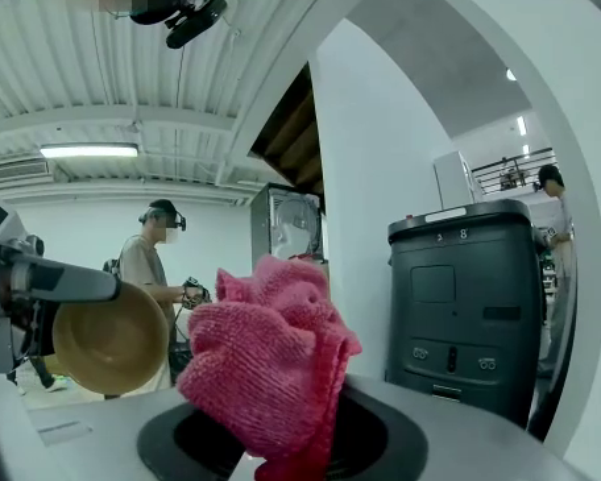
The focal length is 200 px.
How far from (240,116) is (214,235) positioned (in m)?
2.04

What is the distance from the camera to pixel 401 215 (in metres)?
1.21

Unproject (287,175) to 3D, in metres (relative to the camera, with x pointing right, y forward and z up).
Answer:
(-0.161, 2.649, 0.864)

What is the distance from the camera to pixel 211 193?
10.134 feet

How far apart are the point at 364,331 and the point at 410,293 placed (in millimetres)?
321

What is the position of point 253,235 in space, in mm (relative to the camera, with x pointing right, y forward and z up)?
(-483, 2039, 61)

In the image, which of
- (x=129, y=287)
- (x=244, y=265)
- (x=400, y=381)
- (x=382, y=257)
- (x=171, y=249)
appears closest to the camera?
(x=129, y=287)

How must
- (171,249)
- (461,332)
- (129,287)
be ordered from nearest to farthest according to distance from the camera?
(129,287) < (461,332) < (171,249)

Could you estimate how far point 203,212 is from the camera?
10.670 feet

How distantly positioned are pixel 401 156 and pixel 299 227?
40.53 inches

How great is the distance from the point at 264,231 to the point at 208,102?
4.938 ft

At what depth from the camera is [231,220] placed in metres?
3.49

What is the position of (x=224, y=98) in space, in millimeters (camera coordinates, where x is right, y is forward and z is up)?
(-739, 1796, 1485)

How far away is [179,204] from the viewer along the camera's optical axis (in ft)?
10.04

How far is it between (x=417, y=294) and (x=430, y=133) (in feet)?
7.61

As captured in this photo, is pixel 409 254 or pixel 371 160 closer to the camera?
pixel 409 254

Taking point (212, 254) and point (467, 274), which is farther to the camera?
point (212, 254)

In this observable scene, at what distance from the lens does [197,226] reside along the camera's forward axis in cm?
313.9

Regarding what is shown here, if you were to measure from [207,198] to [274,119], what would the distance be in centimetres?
186.5

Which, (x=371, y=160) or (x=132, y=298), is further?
(x=371, y=160)

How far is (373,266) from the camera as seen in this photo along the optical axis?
3.162 feet

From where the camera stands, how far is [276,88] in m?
1.50

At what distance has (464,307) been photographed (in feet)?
1.66
